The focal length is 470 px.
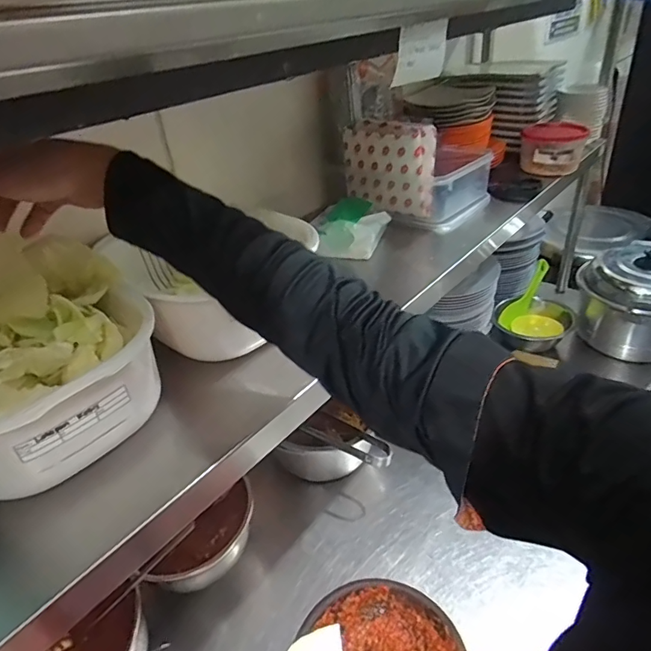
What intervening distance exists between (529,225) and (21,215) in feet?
3.28

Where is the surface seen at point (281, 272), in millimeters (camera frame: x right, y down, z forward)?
(-30, -37, 332)

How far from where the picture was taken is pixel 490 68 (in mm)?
1079

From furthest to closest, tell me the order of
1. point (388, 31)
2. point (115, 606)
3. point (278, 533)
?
point (278, 533) > point (115, 606) > point (388, 31)

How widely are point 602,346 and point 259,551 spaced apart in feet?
2.46

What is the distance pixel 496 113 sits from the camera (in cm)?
89.6

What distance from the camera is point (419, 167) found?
65.4 cm

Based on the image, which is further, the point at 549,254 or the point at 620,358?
the point at 549,254

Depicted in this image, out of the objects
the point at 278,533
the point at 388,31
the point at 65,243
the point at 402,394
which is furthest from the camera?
the point at 278,533

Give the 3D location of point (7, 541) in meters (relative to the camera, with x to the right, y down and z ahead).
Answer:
(-0.252, 0.171, 0.379)

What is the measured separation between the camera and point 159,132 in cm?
57.2

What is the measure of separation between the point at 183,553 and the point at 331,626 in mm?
207

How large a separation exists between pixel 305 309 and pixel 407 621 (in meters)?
0.47

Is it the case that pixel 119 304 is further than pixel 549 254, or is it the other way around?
pixel 549 254

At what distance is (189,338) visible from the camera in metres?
0.47

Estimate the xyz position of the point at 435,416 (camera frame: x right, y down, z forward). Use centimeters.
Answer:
(6.3, 5.2, 27.2)

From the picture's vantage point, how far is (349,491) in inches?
30.28

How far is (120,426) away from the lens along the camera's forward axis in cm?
39.8

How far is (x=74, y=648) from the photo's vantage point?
537 mm

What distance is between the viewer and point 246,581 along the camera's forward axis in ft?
2.46

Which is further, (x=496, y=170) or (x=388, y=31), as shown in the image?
(x=496, y=170)

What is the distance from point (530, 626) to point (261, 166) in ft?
2.28

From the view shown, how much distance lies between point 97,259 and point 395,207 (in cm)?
43.8
